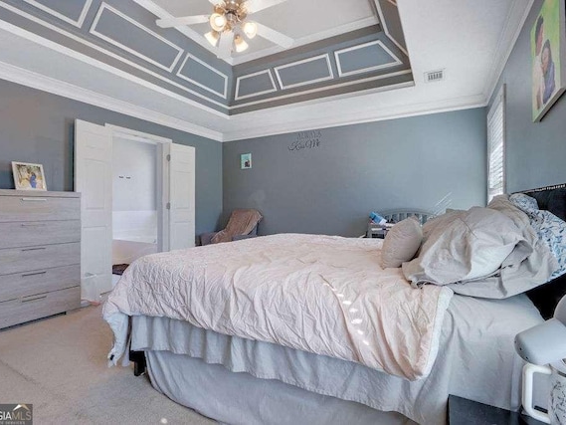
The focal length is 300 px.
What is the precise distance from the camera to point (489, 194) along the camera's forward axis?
353 centimetres

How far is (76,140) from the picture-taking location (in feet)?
11.2

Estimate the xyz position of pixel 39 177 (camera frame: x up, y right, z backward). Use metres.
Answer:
(0.36, -2.53, -3.13)

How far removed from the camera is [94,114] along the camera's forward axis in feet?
12.2

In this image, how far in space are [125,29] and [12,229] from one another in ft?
7.12

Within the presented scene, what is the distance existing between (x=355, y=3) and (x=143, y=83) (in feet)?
7.86

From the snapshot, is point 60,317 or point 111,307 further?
point 60,317

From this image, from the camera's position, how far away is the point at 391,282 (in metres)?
1.29

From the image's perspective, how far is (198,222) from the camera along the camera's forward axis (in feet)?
17.1

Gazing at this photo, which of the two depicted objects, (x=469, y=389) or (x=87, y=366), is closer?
(x=469, y=389)

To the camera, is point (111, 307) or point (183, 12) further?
point (183, 12)

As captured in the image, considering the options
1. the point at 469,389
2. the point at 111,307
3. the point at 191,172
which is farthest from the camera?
the point at 191,172

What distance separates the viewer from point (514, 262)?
1.13m

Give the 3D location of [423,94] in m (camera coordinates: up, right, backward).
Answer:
(1.43, 1.70, -3.57)

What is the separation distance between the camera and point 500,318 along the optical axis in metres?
1.02

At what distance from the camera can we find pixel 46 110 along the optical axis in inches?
129

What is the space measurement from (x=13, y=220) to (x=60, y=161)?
0.94 m

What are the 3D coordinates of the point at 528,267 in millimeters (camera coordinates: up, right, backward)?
(-207, 927, -1108)

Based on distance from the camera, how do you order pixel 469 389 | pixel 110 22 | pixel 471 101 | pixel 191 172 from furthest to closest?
1. pixel 191 172
2. pixel 471 101
3. pixel 110 22
4. pixel 469 389

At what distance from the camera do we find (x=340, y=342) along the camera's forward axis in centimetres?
115

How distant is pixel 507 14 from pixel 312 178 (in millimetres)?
2975

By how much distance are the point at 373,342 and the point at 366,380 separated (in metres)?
0.20

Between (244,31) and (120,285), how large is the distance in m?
2.23
